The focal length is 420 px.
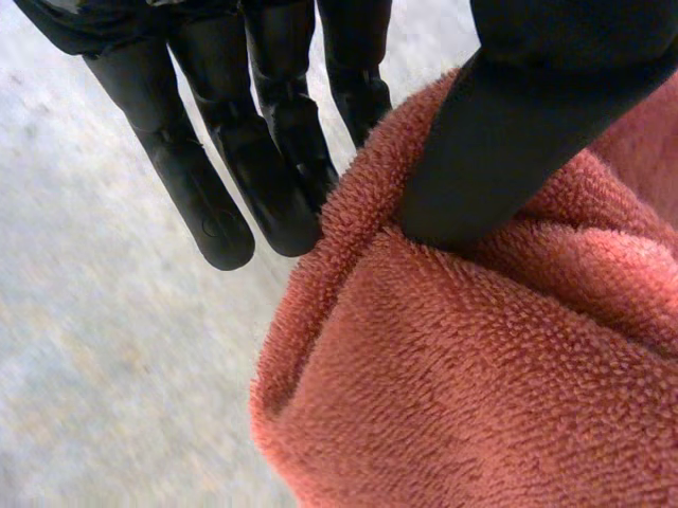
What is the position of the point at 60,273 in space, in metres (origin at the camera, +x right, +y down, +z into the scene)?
(-0.407, 0.023, 0.601)

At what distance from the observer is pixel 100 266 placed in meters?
0.616

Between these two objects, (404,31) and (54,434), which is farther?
(404,31)

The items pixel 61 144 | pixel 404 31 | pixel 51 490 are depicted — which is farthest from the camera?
pixel 404 31

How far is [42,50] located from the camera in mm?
653

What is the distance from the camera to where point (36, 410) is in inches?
22.17

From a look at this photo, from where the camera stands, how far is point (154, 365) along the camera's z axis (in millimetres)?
611

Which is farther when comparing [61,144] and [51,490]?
[61,144]

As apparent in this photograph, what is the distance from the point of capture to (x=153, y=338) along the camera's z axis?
0.617m

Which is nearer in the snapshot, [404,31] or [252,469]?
[252,469]

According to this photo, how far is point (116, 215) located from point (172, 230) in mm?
85

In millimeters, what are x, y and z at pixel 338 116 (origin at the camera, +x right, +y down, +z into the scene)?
(-3, -257, 758)

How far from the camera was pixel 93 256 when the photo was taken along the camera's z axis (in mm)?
616

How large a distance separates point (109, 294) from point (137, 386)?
14.1 centimetres

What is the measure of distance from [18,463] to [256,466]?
31.3 centimetres

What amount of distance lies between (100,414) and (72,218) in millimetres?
289

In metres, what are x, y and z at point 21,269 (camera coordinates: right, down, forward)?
(-0.455, 0.017, 0.589)

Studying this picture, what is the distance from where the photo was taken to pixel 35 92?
63.6 centimetres

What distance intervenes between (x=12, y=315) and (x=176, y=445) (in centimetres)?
29.3

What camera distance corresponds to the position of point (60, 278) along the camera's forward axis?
60.0cm

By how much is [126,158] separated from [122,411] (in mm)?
384

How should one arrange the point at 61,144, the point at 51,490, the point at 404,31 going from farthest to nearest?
1. the point at 404,31
2. the point at 61,144
3. the point at 51,490

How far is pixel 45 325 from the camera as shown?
0.584 meters
